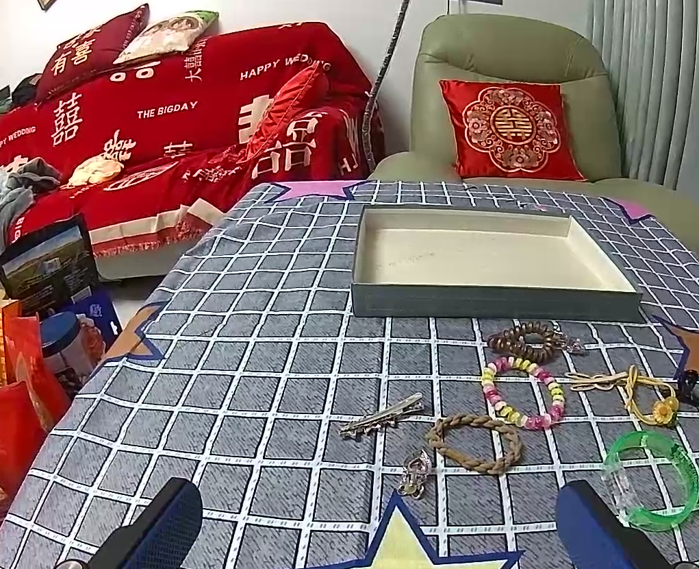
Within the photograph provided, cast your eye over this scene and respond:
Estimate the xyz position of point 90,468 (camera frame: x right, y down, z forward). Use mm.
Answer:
(-191, 122, 242)

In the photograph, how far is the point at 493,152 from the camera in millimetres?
1177

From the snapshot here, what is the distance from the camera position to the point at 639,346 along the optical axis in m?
0.324

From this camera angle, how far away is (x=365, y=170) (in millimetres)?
1153

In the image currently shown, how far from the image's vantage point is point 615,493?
20.3 cm

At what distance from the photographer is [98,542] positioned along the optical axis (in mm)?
193

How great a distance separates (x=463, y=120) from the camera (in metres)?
1.220

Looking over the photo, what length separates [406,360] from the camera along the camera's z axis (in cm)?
32.9

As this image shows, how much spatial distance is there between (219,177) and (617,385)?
1180 mm

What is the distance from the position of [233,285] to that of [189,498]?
1.229ft

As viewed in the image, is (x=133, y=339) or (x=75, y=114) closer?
(x=133, y=339)

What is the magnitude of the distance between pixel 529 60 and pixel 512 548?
5.103ft

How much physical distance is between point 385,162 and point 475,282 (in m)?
0.722

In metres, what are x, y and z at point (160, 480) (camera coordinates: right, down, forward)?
(-0.128, 0.123, 0.237)

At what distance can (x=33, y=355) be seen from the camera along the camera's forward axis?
40.4 cm

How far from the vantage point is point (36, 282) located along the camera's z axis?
22.57 inches

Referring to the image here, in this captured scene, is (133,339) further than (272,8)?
No

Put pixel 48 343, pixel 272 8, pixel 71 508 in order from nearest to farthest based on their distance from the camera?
pixel 71 508, pixel 48 343, pixel 272 8

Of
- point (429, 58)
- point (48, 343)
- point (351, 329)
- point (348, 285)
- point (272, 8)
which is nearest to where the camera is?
point (351, 329)

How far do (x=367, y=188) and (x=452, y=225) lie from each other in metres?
0.235

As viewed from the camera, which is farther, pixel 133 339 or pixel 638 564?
pixel 133 339

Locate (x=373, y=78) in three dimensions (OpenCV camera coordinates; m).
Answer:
(0.094, -0.955, 1.783)

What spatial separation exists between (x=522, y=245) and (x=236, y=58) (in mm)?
1588
